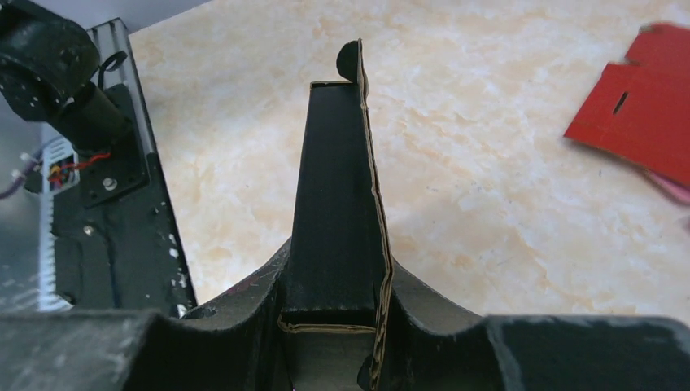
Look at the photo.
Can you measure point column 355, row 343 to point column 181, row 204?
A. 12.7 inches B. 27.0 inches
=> A
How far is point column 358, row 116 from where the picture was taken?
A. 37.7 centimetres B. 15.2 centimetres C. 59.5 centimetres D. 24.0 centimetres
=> B
